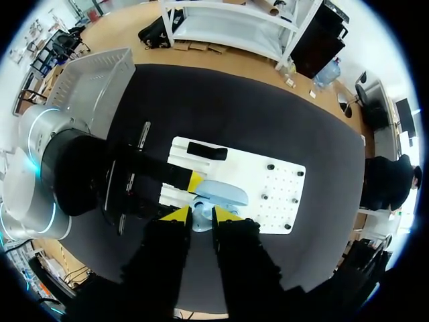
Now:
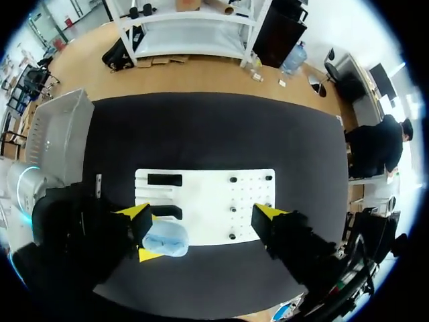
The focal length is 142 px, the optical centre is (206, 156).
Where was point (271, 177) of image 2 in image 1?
[302, 173]
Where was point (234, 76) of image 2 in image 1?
[270, 76]
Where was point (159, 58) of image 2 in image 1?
[197, 44]
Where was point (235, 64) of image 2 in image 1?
[271, 65]
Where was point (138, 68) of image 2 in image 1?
[174, 50]
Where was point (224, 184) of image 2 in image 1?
[261, 170]
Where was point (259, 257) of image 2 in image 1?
[272, 253]
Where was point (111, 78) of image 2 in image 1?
[146, 54]
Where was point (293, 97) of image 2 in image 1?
hidden
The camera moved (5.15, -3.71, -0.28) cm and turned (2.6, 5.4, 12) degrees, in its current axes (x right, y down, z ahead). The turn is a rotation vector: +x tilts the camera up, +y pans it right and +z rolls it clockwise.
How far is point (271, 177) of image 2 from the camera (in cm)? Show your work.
In image 1: (302, 173)
Lens distortion: too large to triangulate
Depth ~ 27.7 cm
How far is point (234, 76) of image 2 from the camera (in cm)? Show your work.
In image 1: (270, 76)
Lens distortion: too large to triangulate
Depth ~ 118.0 cm
